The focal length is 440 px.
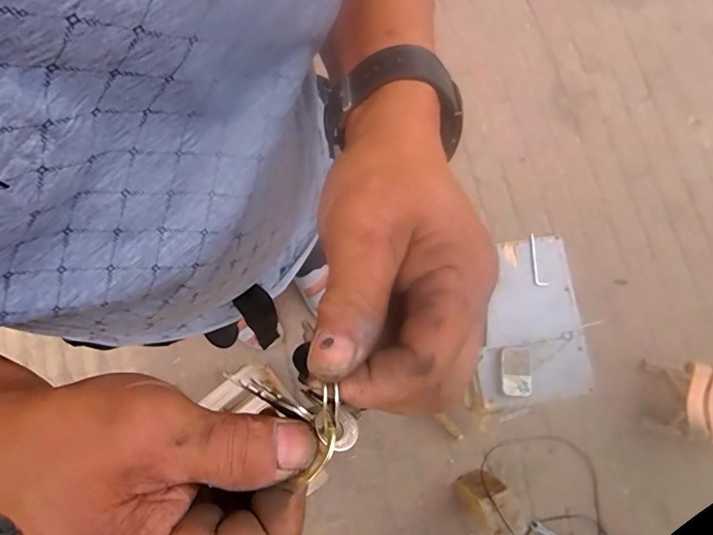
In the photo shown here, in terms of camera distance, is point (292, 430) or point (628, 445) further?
point (628, 445)

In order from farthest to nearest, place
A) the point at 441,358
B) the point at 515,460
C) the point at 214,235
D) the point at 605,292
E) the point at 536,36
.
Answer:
the point at 536,36 > the point at 605,292 > the point at 515,460 > the point at 214,235 > the point at 441,358

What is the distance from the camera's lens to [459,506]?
1220mm

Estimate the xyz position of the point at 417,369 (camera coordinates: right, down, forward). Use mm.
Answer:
(22, 38, 164)

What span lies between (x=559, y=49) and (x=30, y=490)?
1.753m

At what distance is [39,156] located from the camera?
159mm

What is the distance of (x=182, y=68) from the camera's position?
0.169 m

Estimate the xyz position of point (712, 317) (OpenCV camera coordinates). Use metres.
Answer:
(1.061, 0.151, 1.324)

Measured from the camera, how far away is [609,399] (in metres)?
1.303

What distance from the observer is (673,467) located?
1.240m

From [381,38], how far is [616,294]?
1.399m

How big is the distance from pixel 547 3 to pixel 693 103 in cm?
59.5

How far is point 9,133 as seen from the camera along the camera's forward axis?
144 mm

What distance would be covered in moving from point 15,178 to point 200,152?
0.076 m

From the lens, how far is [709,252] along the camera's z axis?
1.389 m

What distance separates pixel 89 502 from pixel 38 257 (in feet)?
0.362

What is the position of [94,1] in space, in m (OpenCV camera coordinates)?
(-0.078, -0.079, 0.133)

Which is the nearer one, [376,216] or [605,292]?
[376,216]

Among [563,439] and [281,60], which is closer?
[281,60]

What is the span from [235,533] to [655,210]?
5.368 ft

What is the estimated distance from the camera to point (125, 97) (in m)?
0.171

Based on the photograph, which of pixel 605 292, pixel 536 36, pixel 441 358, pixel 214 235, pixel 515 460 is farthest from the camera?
pixel 536 36

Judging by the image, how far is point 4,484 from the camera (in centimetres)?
15.4
